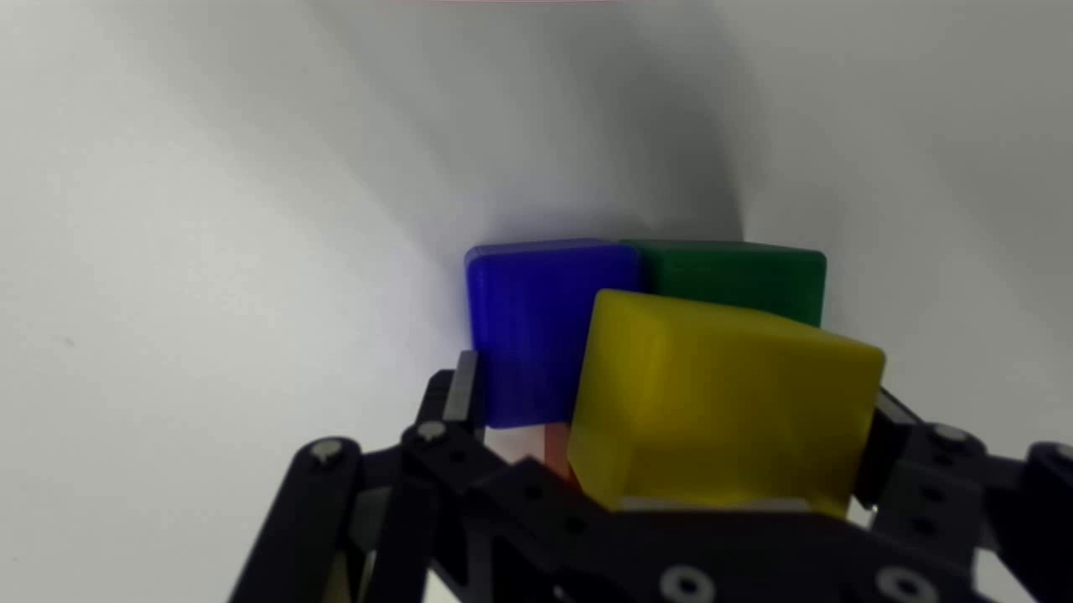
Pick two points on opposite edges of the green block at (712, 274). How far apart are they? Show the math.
Real span ≈ 5.3 cm
Opposite edges: (644, 266), (823, 289)
Apparent span = √((823 − 644)² + (289 − 266)²) = 180 px
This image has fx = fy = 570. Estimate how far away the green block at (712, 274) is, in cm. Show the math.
Distance from the camera = focal length × real span / apparent span = 570 × 5.3 / 180 = 16.8 cm
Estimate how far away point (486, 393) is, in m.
0.157
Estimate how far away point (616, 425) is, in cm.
12.5
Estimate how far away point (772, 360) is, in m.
0.113
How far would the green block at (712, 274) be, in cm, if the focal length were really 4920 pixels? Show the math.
Distance from the camera = focal length × real span / apparent span = 4920 × 5.3 / 180 = 144.9 cm
